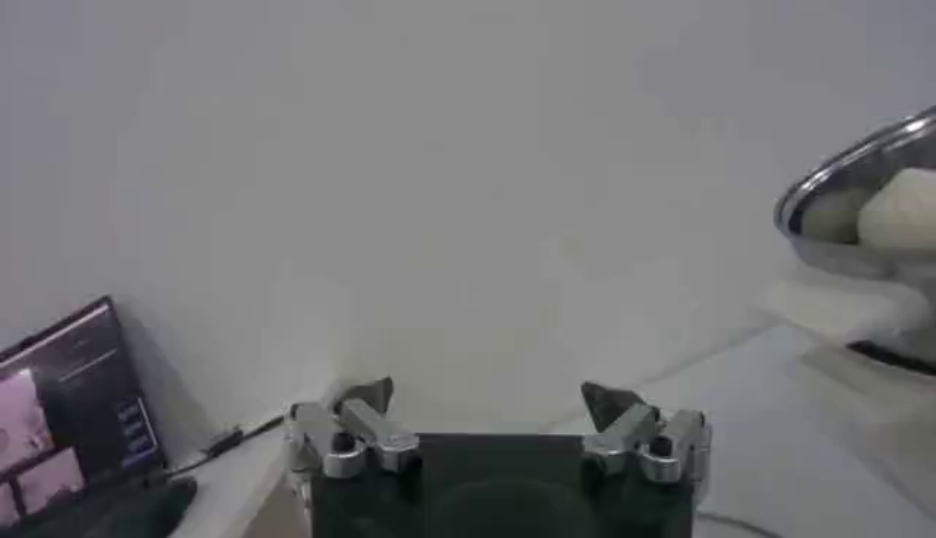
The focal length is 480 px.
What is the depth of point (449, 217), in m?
0.625
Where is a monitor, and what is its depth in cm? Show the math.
Location: (79, 439)
Edge pixels: (30, 336), (82, 490)
Span in the image = sqrt((82 - 30)^2 + (490 - 336)^2) = 163 px
Real span: about 23.5 cm
Distance from the camera = focal length * real span / span in the image = 480 * 23.5 / 163 = 69.2 cm
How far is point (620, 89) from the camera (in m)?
0.574
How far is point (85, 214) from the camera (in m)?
0.663
